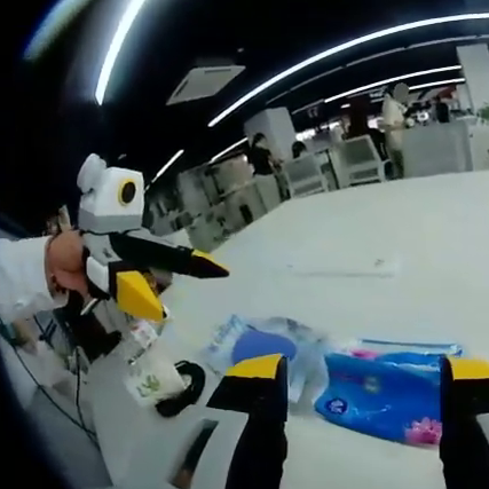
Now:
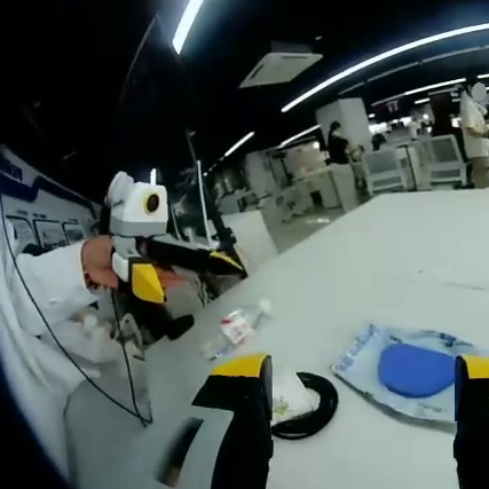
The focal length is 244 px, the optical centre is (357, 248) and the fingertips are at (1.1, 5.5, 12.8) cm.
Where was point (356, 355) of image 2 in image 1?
[220, 343]
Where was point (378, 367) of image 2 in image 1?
[232, 352]
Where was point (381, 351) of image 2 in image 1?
[237, 338]
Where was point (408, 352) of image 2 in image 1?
[257, 337]
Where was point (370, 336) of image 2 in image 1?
[232, 325]
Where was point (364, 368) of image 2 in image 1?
[224, 353]
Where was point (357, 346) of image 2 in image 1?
[221, 335]
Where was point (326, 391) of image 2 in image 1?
[196, 375]
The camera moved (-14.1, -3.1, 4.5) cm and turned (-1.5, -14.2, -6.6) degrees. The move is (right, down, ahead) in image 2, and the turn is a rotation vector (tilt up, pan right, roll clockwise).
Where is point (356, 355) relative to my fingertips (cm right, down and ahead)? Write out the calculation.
In image 1: (220, 343)
Lens distortion: too large to triangulate
Depth by eye: about 31.4 cm
Right of the camera: about -0.1 cm
Down from the camera: about 14.8 cm
From the fingertips = (right, down, depth) - fingertips = (-0.1, 14.8, 31.4) - (1.1, 5.5, 12.8) = (-1.2, 9.3, 18.6) cm
Between the fingers? no
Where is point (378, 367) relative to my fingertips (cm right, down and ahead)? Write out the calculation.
In image 1: (232, 352)
Lens distortion: too large to triangulate
Depth by eye: about 28.4 cm
Right of the camera: about 2.7 cm
Down from the camera: about 15.1 cm
From the fingertips = (right, down, depth) - fingertips = (2.7, 15.1, 28.4) - (1.1, 5.5, 12.8) = (1.6, 9.6, 15.6) cm
Between the fingers? no
